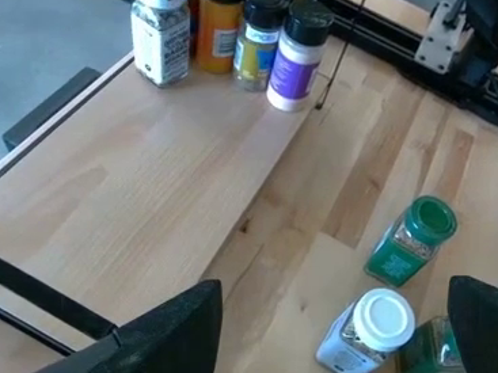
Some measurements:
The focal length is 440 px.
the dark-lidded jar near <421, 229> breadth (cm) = 4.5
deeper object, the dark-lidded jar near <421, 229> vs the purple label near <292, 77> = purple label
